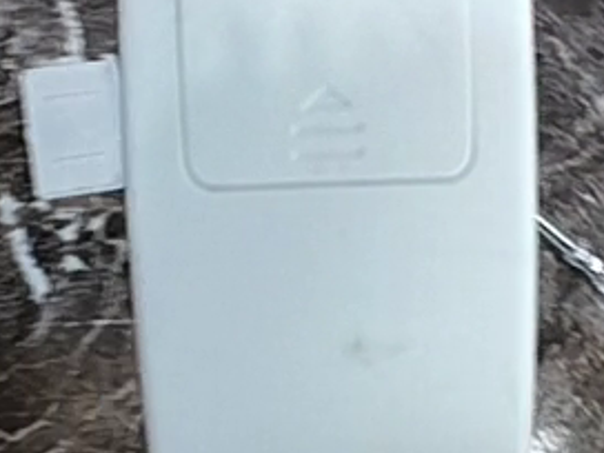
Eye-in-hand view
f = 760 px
(1) I'd like to know the distance between the point at <34, 183> and the point at <427, 283>.
[1] 12.6 inches
[2] 5.5 inches
[3] 8.3 inches
Solution: 3
(2) Measure the straight-line distance from the point at <307, 427> to the point at <72, 69>.
[1] 32.9 inches
[2] 13.8 inches
[3] 8.9 inches
[4] 21.3 inches
Solution: 3
(3) How far back from the lens is the point at <12, 127>?
[1] 9.9 inches
[2] 5.4 inches
Solution: 1
(4) I'd like the distance from the camera to the point at <34, 183>.
[1] 18.4 inches
[2] 9.7 inches
[3] 35.0 inches
Solution: 2
(5) What's the depth of the point at <329, 249> in this frame?
[1] 0.6 inches
[2] 1.2 inches
[3] 2.4 inches
[4] 5.0 inches
Solution: 3
(6) Quick one: depth of the point at <427, 283>?
[1] 4.8 inches
[2] 2.4 inches
[3] 1.2 inches
[4] 9.5 inches
Solution: 2
(7) Say the depth of the point at <61, 107>.
[1] 16.9 inches
[2] 6.0 inches
[3] 10.1 inches
[4] 28.5 inches
Solution: 3
